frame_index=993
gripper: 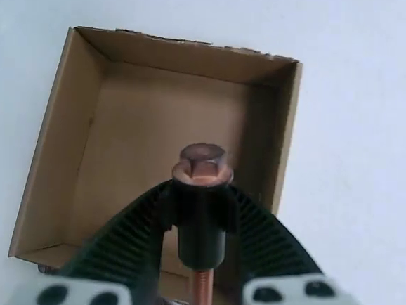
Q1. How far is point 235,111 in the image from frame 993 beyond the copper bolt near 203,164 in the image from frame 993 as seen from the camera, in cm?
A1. 11.6 centimeters

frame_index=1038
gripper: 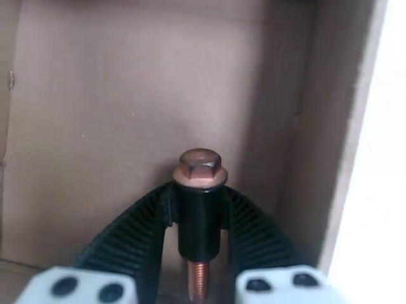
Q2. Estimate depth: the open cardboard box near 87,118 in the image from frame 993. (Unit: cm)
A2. 24.3 centimeters

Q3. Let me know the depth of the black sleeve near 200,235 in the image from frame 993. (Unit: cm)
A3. 12.6 centimeters

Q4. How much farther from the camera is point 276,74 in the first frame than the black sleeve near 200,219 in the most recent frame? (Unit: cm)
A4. 8.5 centimeters

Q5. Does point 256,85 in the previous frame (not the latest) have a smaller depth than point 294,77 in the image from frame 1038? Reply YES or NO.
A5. NO

